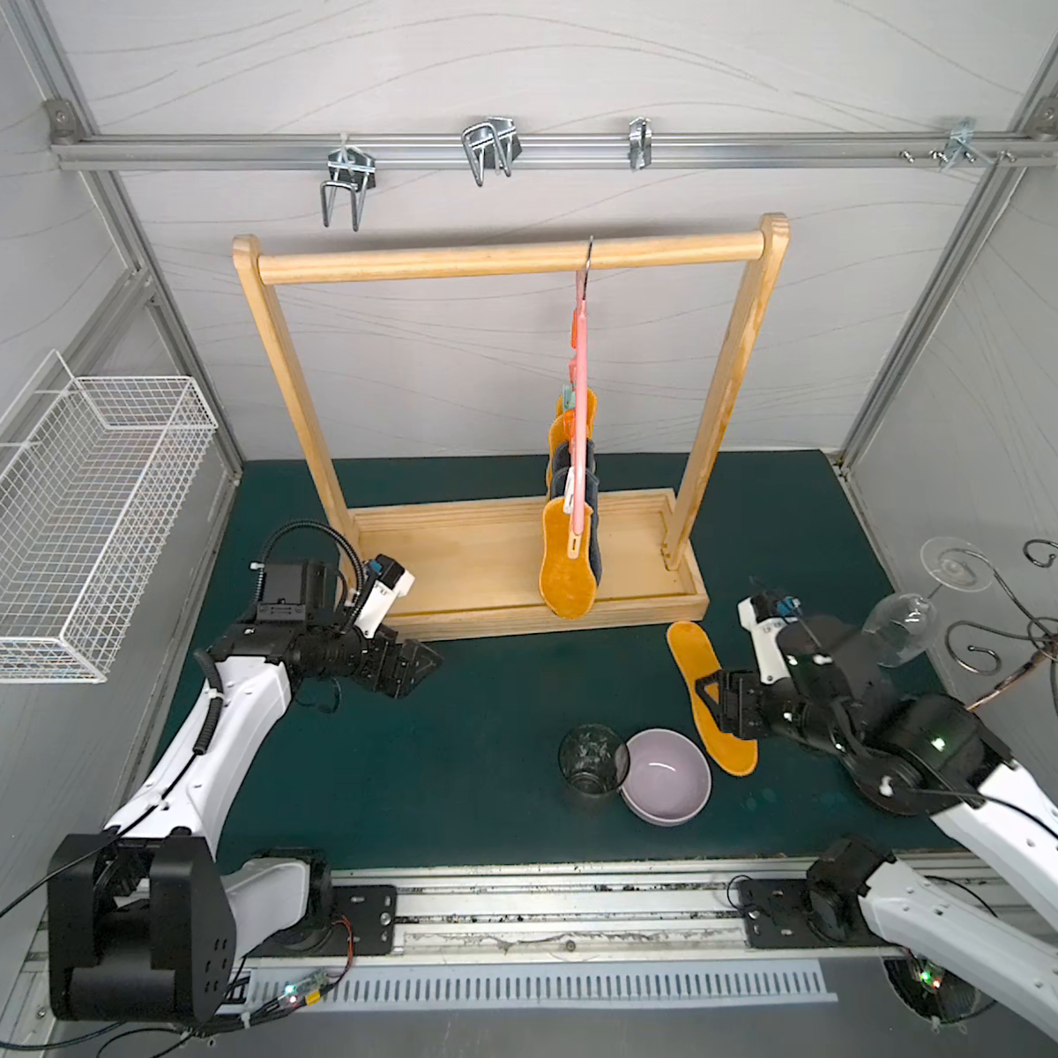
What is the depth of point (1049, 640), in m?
0.637
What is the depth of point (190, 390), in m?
0.768
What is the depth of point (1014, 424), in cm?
87.2
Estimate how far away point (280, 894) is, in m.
0.599
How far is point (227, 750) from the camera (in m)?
0.488
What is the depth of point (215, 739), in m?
0.491
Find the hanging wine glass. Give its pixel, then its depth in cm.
(956, 563), 68.0 cm
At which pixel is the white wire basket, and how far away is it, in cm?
(98, 474), 77.6 cm
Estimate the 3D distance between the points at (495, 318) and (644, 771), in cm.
72.3
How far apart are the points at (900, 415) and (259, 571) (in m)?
1.063
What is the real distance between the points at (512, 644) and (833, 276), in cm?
74.9
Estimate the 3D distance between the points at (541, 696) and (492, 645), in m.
0.107
